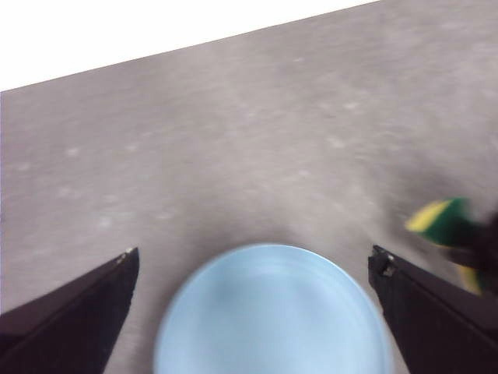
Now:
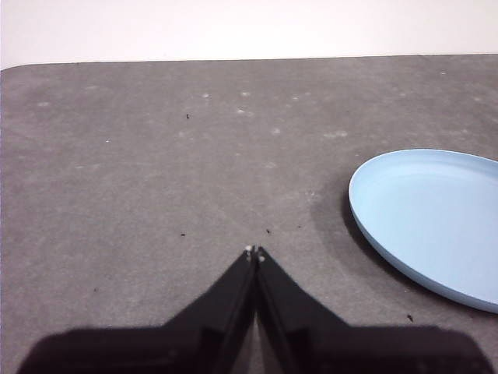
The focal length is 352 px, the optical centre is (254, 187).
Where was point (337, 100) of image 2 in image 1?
[178, 141]
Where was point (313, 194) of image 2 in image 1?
[134, 333]
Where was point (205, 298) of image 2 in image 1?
on the gripper
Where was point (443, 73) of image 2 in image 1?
[299, 61]
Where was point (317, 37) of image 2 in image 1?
[156, 30]
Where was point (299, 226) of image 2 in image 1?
out of view
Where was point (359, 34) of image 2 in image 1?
[206, 18]
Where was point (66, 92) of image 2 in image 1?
out of view
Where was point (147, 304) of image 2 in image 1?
out of view
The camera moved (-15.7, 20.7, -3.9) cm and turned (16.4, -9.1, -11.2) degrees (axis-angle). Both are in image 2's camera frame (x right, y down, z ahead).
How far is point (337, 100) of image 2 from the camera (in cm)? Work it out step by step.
Match in image 1: (178, 141)
Lens distortion: small
Corrected for the turn = (178, 141) rotated by (-16.4, 9.1, 11.2) degrees = (235, 234)
Disparity in y = 234 - 100 = 134 px
Pixels from centre = 234 - 187 = 47 px
Depth = (focal length * move down - pixels from centre * move ahead) / disparity = (352 * 20.7 - 47 * (-3.9)) / 134 = (7286.4 - (-183.3)) / 134 = 7469.7 / 134 = 55.7 cm
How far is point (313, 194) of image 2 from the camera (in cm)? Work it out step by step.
Match in image 1: (134, 333)
Lens distortion: small
Corrected for the turn = (134, 333) rotated by (-16.4, 9.1, 11.2) degrees = (140, 432)
Disparity in y = 432 - 194 = 238 px
Pixels from centre = 432 - 187 = 245 px
Depth = (focal length * move down - pixels from centre * move ahead) / disparity = (352 * 20.7 - 245 * (-3.9)) / 238 = (7286.4 - (-955.5)) / 238 = 8241.9 / 238 = 34.6 cm
